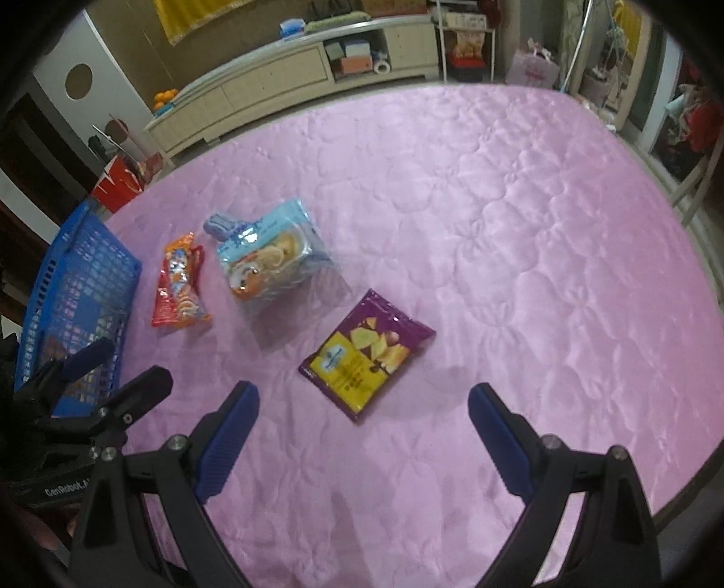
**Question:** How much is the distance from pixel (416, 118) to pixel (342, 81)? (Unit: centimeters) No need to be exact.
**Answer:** My estimate is 128 centimeters.

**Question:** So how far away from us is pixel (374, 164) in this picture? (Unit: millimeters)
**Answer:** I'd say 256 millimeters.

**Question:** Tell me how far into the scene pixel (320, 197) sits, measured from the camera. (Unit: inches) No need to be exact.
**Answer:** About 10 inches.

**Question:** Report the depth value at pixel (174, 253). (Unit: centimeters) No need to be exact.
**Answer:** Maybe 23 centimeters.

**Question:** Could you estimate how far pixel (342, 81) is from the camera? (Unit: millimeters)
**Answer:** 1104 millimeters or so.

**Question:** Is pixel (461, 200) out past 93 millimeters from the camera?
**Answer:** yes

